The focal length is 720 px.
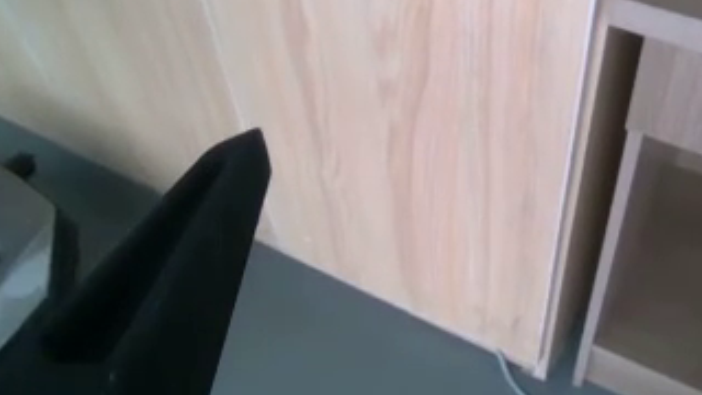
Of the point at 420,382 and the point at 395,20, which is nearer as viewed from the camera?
the point at 395,20

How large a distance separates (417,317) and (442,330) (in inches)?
1.63

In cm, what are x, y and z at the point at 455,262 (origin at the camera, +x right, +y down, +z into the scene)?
(12.8, 8.0, 86.8)

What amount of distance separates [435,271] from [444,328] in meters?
0.130

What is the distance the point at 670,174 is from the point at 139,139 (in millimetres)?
791

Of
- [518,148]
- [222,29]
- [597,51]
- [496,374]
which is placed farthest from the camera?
[496,374]

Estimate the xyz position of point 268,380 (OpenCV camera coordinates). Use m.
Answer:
(-0.110, 0.257, 1.040)

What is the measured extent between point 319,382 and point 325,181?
310 mm

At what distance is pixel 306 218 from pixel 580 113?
18.44 inches

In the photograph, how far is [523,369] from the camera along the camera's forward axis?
1.005 meters

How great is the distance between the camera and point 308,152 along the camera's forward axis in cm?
87.4

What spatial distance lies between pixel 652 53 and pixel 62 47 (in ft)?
2.597

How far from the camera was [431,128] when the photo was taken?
727mm

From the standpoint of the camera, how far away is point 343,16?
683 millimetres

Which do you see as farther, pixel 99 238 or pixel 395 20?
pixel 99 238

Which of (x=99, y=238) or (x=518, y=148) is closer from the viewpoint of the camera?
(x=518, y=148)

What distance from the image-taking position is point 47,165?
1.304 meters

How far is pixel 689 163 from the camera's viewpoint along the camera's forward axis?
3.390 ft

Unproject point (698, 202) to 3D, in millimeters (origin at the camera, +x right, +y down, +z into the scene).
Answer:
(518, 10, 1002)

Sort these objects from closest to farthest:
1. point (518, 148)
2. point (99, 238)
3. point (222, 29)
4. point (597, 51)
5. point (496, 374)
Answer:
point (597, 51) < point (518, 148) < point (222, 29) < point (496, 374) < point (99, 238)

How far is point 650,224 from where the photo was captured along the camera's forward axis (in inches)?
39.17

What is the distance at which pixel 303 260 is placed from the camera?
1076mm

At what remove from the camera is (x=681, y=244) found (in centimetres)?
97.1
